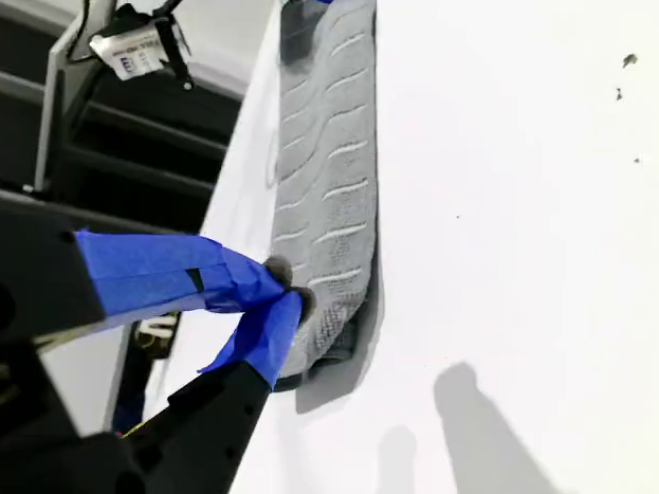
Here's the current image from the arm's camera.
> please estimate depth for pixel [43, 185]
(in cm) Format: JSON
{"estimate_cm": 116.9}
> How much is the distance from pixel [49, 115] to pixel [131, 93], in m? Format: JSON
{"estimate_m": 0.303}
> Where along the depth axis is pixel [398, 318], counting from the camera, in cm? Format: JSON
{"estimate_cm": 19.4}
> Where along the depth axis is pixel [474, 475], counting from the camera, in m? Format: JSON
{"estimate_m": 0.140}
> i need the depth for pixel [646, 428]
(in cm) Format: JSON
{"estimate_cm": 10.0}
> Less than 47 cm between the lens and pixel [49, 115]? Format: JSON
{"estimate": false}
